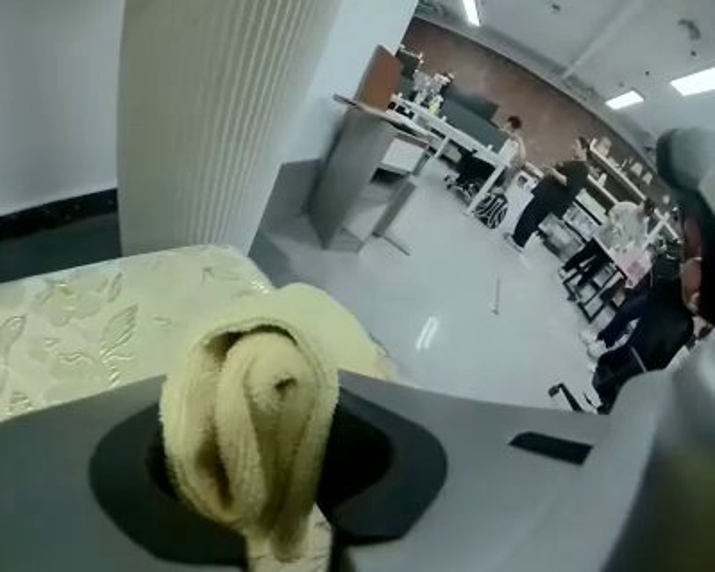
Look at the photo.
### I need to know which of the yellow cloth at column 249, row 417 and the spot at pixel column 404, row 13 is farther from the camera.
The spot at pixel column 404, row 13.

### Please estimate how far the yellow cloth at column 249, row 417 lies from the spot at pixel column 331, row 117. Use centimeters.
133.6 centimeters.

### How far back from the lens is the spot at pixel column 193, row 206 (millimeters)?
304 millimeters.

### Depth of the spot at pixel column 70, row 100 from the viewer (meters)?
0.249 meters.

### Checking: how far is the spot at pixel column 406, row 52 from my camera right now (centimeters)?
252.1 centimeters.

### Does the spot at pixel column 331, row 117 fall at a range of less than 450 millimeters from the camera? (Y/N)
N.

